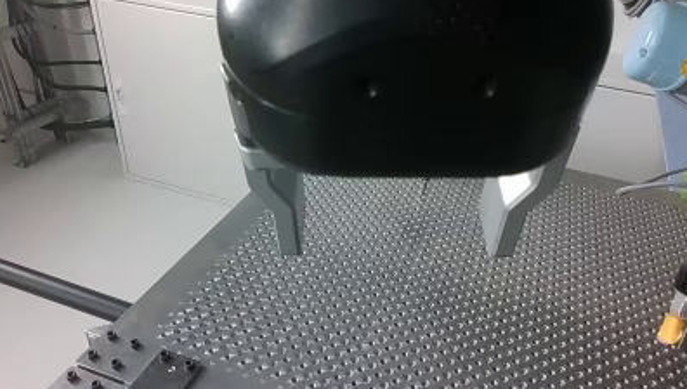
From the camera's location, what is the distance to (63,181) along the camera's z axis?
6.887 feet

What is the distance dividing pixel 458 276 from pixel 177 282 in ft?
1.207

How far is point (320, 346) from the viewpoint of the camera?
592 millimetres

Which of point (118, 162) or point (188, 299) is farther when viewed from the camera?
point (118, 162)

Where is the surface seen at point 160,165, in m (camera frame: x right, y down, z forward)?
(-0.699, -0.109, 2.046)

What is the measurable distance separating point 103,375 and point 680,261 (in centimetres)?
78.9

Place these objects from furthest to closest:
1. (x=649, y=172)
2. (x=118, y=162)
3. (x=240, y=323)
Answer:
(x=118, y=162)
(x=649, y=172)
(x=240, y=323)

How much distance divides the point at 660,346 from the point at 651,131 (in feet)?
2.817

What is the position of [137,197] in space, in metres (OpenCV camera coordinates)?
(-0.784, 0.011, 2.042)

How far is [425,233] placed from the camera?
31.18 inches

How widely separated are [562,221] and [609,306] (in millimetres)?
193

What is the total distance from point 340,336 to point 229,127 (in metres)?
1.341

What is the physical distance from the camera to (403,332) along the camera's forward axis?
2.032 ft

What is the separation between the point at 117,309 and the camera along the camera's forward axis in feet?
2.172

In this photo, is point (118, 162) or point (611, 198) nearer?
point (611, 198)

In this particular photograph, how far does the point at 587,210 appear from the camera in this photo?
0.877m

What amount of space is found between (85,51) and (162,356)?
6.141 ft

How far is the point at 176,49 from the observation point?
175.7cm

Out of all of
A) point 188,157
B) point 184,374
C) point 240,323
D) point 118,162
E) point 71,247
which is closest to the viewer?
point 184,374

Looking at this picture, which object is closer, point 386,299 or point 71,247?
point 386,299

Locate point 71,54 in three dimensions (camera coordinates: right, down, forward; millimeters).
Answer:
(-1056, -542, 2113)

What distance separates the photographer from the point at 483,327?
2.083 feet

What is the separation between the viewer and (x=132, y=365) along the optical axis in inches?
21.73
